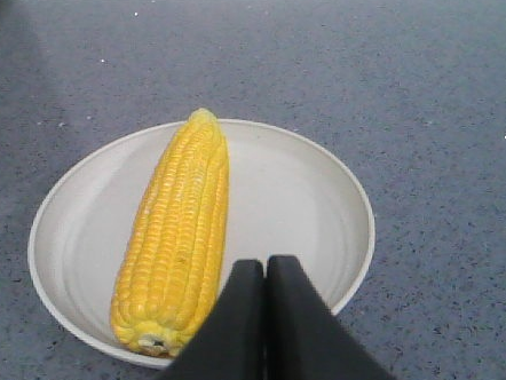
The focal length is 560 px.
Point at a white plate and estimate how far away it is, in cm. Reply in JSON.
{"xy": [300, 205], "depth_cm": 37.2}
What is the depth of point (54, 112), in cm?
47.2
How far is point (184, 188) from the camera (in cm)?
31.4
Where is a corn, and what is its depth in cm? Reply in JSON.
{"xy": [167, 283], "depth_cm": 26.4}
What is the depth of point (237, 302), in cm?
9.5
